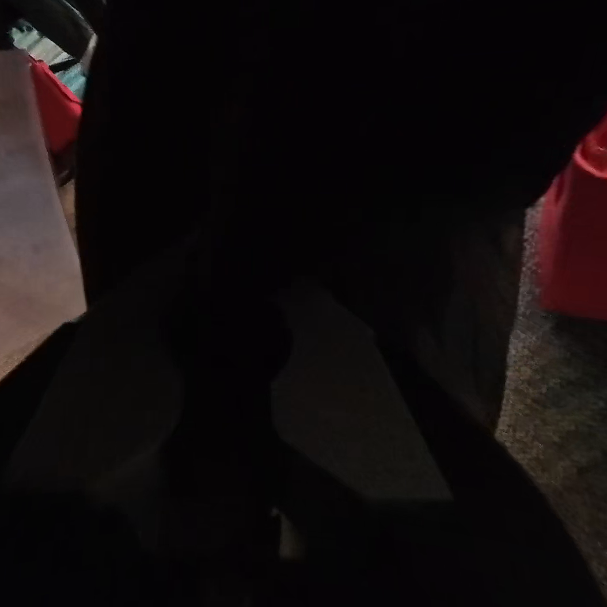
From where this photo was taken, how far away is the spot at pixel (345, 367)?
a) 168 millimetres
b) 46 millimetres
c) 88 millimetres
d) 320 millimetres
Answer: c)
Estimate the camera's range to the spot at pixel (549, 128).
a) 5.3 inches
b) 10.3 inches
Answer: a)
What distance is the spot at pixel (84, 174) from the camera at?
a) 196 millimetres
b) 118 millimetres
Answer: b)
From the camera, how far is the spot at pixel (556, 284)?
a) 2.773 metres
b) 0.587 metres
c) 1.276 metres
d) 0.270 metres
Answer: b)
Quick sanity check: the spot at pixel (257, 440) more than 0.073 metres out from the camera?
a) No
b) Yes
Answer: b)
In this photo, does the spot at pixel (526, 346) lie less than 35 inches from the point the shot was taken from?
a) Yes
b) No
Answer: a)
